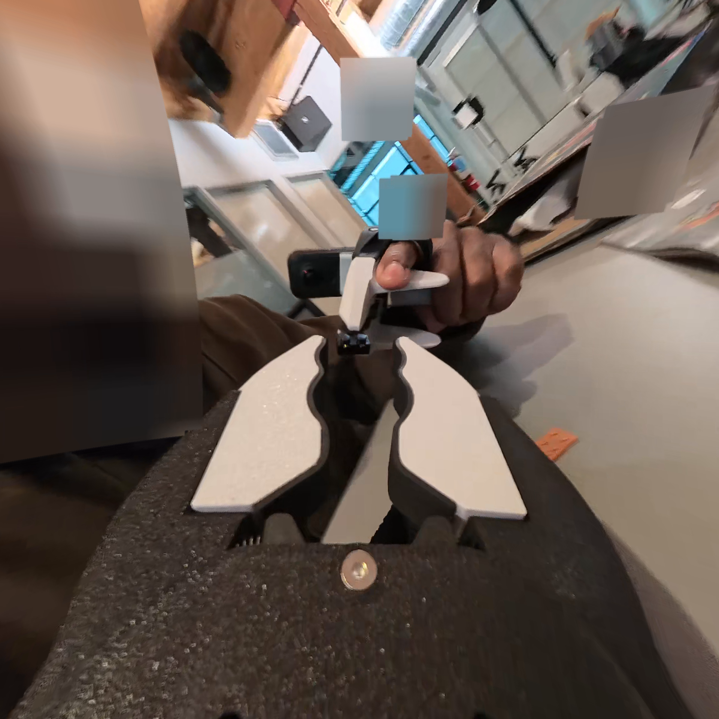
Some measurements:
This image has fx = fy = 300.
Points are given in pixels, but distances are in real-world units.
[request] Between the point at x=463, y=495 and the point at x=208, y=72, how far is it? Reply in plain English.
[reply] Around 390.0 cm, point to point.
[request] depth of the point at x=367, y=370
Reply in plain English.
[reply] That's 44.0 cm.
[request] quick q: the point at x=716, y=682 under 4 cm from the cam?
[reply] no
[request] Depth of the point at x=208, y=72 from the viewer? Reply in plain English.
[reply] The camera is 266.9 cm from the point at x=208, y=72.
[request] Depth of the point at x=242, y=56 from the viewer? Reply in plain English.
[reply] Depth: 272.8 cm.
